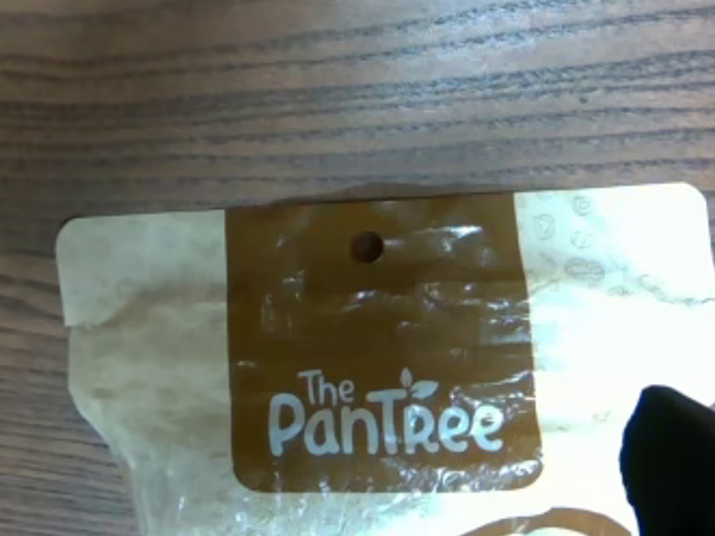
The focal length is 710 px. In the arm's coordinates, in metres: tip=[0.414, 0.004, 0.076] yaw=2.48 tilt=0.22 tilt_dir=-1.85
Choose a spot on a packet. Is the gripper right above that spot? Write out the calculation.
Packet: pixel (361, 368)
Where the gripper would land: (282, 234)
Gap right in the image: about 0.019 m
Gap up in the image: about -0.027 m
Image right, in the arm's axes = (cos(yaw), sin(yaw)) = (cos(2.48), sin(2.48)) = (-0.789, 0.614)
Image up, in the arm's axes = (-sin(yaw), cos(yaw)) = (-0.614, -0.789)
Move = gap right * image right + gap up * image up = 0.019 * (-0.789, 0.614) + (-0.027) * (-0.614, -0.789) = (0.002, 0.033) m
New position = tip + move = (0.414, 0.004) + (0.002, 0.033) = (0.416, 0.037) m
Length of the move = sqrt(0.002^2 + 0.033^2) = 0.033 m
Lined up (within 0.02 m)? 0.033 >= 0.02, so no
